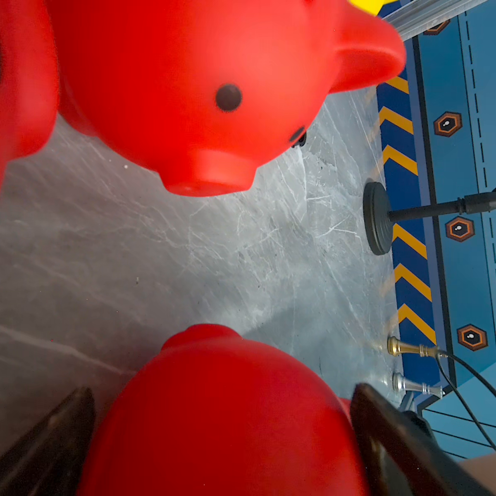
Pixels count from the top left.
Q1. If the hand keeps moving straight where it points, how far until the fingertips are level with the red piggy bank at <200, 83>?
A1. Projected onto the approach axis, the distance from the fingertips to the red piggy bank at <200, 83> comes to 2.0cm.

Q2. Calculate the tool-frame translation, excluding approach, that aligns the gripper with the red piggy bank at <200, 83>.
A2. To center the red piggy bank at <200, 83> on the tool axis, the gripper moves 0.6cm left and 9.0cm up.

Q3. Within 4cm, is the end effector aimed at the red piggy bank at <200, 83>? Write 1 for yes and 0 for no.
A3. 0

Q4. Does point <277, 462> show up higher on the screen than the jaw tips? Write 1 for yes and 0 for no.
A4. 0.

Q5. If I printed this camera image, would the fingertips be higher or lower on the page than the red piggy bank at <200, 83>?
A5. The fingertips are lower in the camera image.

